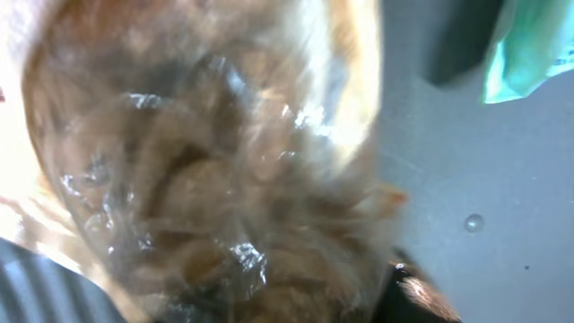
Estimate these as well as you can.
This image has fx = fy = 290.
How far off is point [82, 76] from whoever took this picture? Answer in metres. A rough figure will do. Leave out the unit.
0.12
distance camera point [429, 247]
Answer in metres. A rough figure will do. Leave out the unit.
0.14
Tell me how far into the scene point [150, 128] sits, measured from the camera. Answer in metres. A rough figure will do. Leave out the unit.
0.12
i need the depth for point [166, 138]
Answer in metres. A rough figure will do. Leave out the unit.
0.12
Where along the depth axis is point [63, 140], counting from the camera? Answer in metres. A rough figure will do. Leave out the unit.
0.13
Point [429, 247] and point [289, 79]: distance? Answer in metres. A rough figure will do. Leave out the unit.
0.10
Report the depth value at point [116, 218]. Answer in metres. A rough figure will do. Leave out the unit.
0.13
